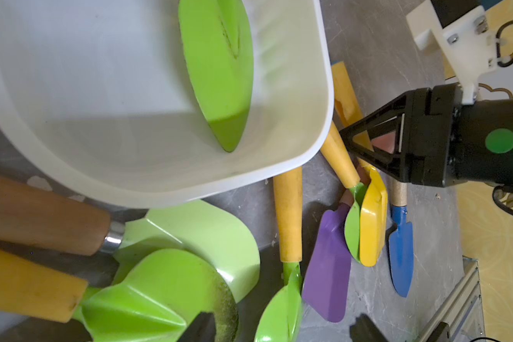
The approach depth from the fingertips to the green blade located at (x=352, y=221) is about 15cm.
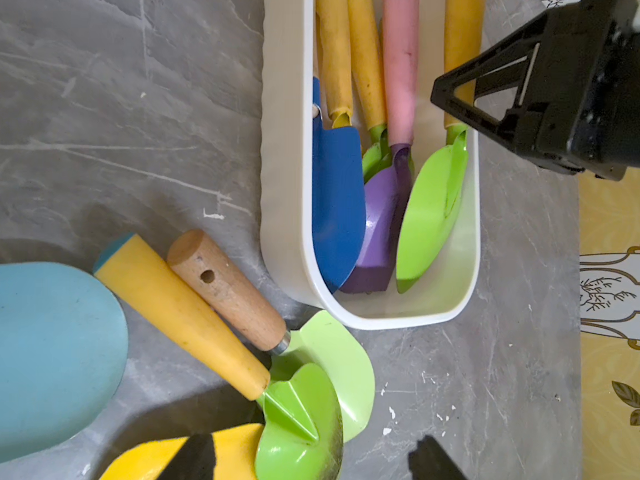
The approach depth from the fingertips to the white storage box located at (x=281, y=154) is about 14cm.
